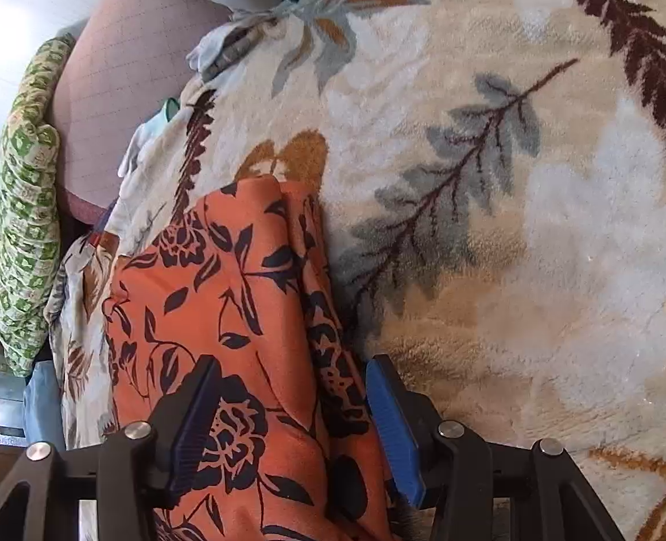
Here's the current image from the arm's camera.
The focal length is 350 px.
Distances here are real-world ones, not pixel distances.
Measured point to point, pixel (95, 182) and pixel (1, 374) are 1040 mm apart.
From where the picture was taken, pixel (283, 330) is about 141 mm away.
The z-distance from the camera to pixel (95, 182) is 482 mm.
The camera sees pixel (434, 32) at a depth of 171 mm.
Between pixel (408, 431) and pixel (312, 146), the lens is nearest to pixel (408, 431).
